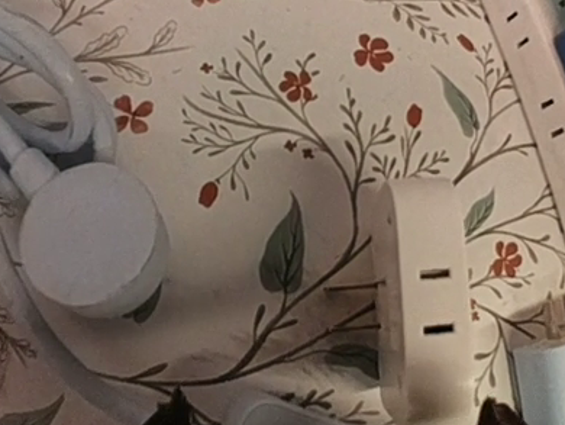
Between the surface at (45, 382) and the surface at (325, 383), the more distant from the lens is the surface at (325, 383).
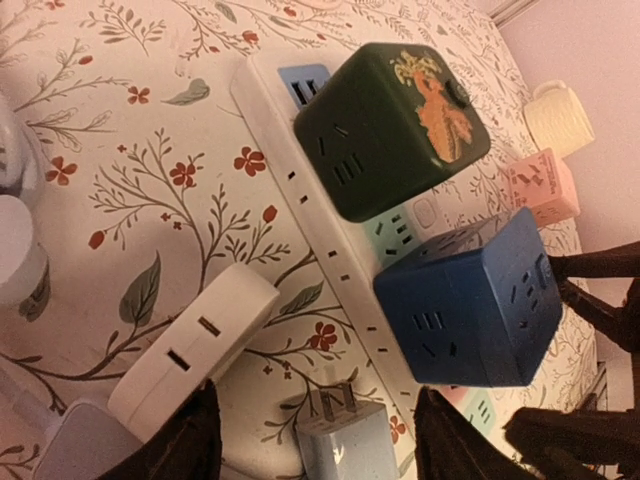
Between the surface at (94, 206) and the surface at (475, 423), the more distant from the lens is the surface at (475, 423).
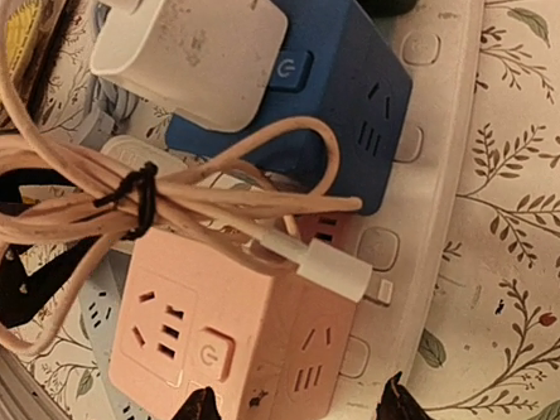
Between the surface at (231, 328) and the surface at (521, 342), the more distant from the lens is the surface at (521, 342).
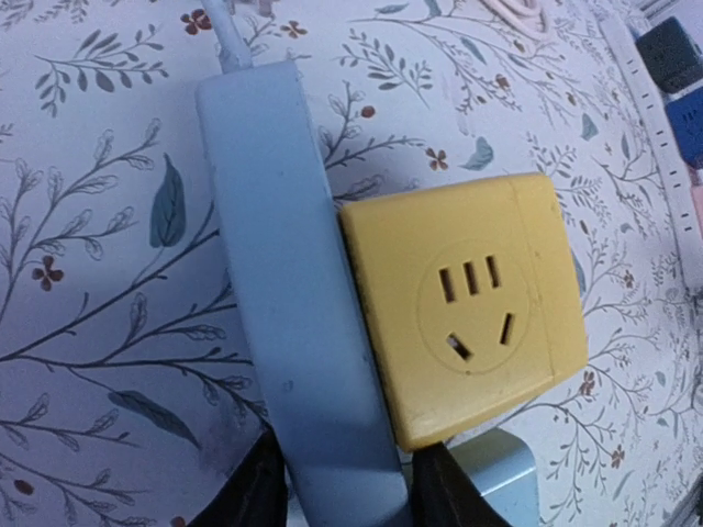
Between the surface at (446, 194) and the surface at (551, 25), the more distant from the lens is the surface at (551, 25).
